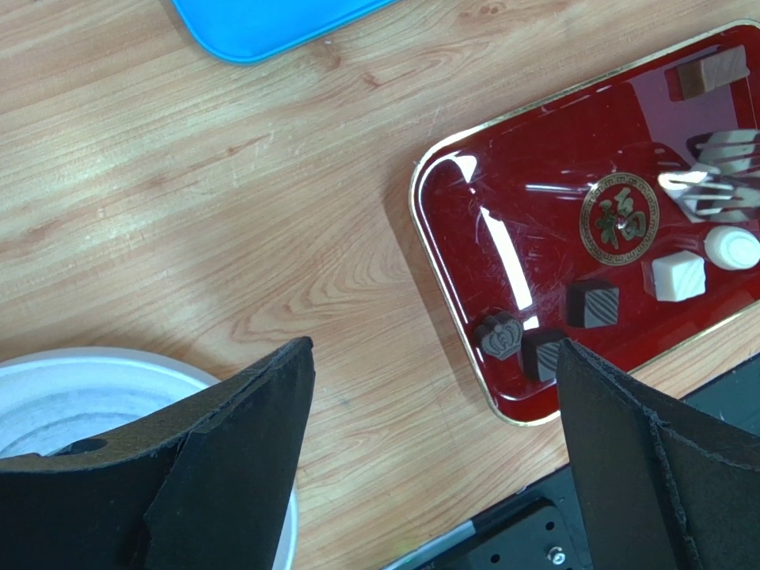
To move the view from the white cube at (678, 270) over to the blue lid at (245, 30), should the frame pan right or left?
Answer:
left
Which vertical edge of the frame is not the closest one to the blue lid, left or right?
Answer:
right
